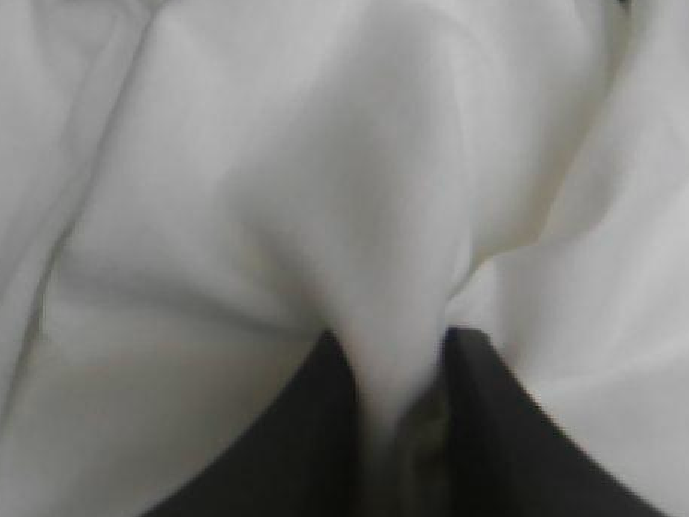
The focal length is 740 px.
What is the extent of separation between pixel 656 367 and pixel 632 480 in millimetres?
18

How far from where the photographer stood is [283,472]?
8.0cm

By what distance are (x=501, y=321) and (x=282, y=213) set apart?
0.039m

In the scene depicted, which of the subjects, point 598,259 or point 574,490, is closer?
point 574,490

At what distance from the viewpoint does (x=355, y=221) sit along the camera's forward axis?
115 millimetres

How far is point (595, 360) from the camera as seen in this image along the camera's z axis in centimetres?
11.6

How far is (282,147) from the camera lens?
12.7 centimetres

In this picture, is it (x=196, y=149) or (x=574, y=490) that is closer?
(x=574, y=490)

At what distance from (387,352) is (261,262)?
0.096 feet

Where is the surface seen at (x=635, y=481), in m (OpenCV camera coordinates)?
(0.044, 0.034, 0.114)

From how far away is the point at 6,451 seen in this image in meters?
0.130

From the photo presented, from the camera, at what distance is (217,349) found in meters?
0.128

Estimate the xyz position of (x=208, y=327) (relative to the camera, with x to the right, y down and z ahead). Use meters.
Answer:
(-0.023, 0.011, 0.129)

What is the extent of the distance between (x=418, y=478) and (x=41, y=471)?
0.203 feet

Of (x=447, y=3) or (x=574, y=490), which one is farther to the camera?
(x=447, y=3)

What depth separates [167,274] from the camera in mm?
128

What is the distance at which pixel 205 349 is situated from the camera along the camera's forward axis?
5.06 inches

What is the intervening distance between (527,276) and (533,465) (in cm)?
4.2

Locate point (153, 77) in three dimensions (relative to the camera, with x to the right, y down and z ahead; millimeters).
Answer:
(-33, -31, 127)

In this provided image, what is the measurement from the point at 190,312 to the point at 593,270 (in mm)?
67

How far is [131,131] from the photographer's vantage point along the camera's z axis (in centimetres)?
12.6
